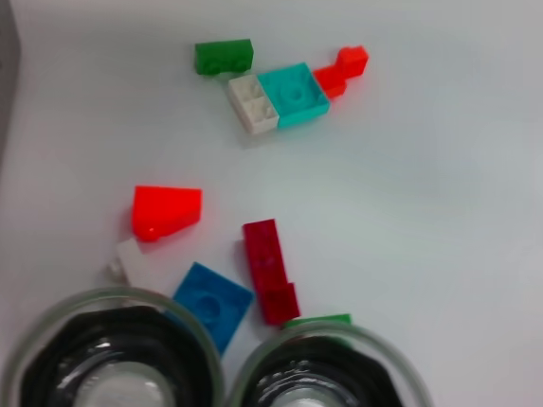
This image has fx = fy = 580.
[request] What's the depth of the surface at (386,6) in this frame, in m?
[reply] 0.371 m.
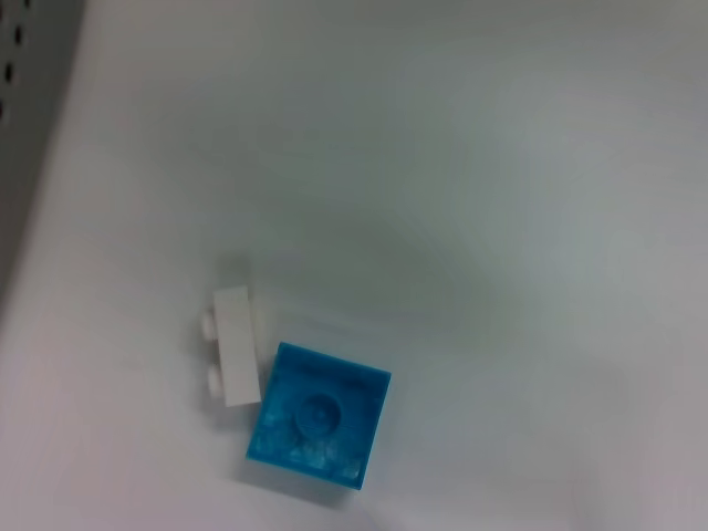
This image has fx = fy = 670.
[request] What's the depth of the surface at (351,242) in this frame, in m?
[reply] 0.197 m.
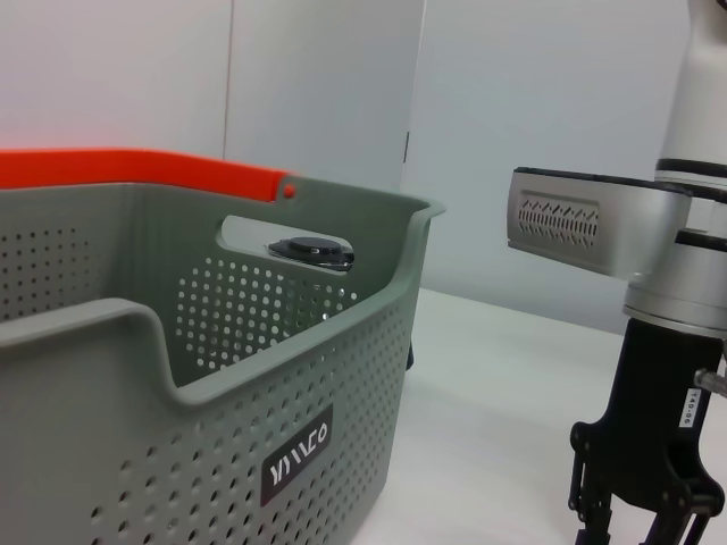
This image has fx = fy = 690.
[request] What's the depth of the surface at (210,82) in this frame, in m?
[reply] 0.587 m.
